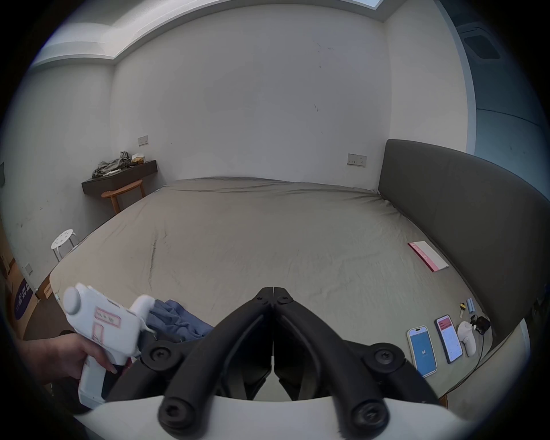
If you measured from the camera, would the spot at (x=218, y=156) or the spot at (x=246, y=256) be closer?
The spot at (x=246, y=256) is nearer the lens.
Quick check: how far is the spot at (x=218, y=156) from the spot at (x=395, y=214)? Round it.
roughly 149 centimeters
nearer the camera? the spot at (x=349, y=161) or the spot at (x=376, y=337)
The spot at (x=376, y=337) sits closer.
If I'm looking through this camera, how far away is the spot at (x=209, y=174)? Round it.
Depth: 143 centimeters.
